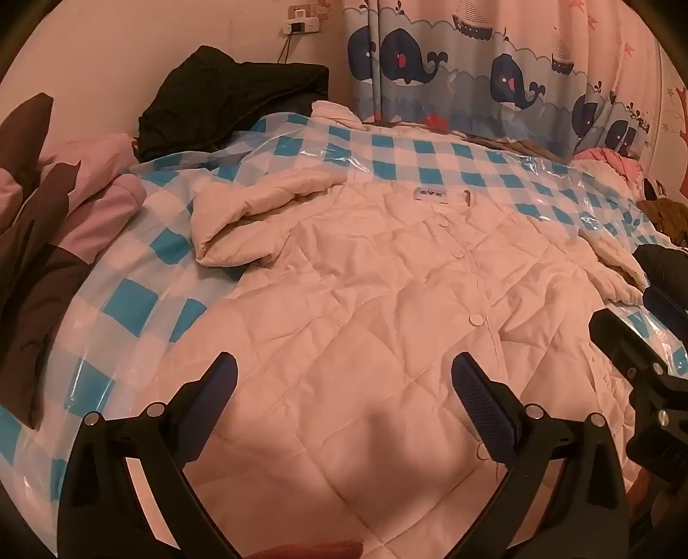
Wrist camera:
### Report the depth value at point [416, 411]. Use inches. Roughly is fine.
7 in

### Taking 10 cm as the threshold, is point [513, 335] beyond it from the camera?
yes

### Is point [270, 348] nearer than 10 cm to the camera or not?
no

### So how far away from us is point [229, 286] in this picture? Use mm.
277 mm

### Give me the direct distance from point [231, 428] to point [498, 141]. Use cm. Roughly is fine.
99 cm

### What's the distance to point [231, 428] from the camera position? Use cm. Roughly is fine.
15 cm

